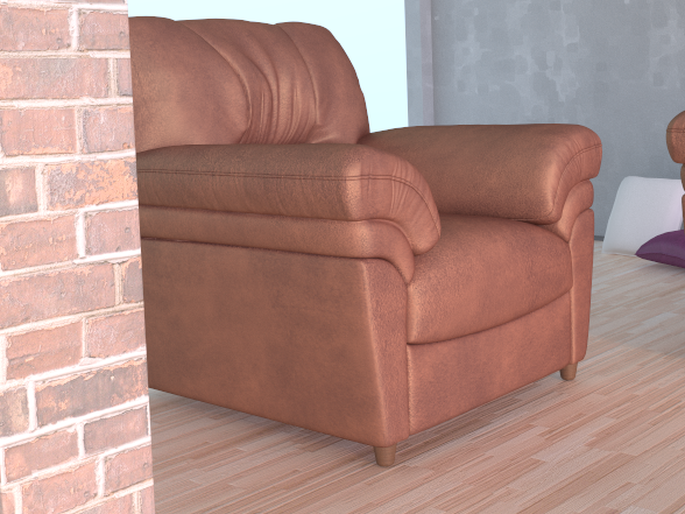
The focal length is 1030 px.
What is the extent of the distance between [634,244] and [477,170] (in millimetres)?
1929

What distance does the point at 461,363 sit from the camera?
214 centimetres

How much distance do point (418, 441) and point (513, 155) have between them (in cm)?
72

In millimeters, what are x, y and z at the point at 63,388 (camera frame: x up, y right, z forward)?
(-149, -317, 1200)

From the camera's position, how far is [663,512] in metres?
1.77

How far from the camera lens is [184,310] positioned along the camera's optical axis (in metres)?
2.27

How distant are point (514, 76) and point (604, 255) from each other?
1.08 metres

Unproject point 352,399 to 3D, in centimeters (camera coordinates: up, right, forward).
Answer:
(-27, 2, 200)

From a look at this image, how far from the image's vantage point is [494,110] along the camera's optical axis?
4.99 m

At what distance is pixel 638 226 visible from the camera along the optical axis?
420 cm

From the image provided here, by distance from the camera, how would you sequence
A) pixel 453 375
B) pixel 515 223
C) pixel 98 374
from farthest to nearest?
pixel 515 223 > pixel 453 375 > pixel 98 374

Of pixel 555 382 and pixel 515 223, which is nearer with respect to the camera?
pixel 515 223

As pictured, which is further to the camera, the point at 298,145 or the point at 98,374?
the point at 298,145

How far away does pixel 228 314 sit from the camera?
2.17 meters

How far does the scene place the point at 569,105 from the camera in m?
4.71

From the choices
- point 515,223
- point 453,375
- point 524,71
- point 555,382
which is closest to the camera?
point 453,375

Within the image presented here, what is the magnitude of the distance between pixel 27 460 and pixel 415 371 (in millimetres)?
981

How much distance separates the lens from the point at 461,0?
5020mm

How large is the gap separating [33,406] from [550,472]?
43.4 inches

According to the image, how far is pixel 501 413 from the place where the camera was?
232 centimetres

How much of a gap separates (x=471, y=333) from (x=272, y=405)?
44 centimetres

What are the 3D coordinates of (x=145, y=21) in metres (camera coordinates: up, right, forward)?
(0.56, -0.47, 2.43)
